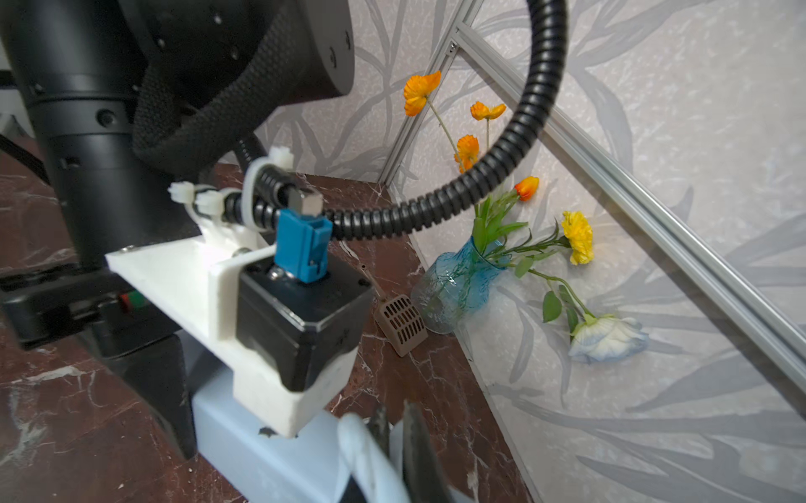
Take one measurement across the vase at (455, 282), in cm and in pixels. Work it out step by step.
Actual size ≈ 11.9 cm
Edge pixels: (432, 264), (483, 304)
Size in the image = sqrt((483 - 432)^2 + (304 - 264)^2) = 65 px
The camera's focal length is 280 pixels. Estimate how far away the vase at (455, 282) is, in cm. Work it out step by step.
Distance = focal length * actual size / size in the image = 280 * 11.9 / 65 = 51.3 cm
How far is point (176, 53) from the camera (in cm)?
8.5
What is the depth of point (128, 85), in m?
0.101
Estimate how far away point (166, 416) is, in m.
0.124
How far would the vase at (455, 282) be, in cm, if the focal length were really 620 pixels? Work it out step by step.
Distance = focal length * actual size / size in the image = 620 * 11.9 / 65 = 113.5 cm
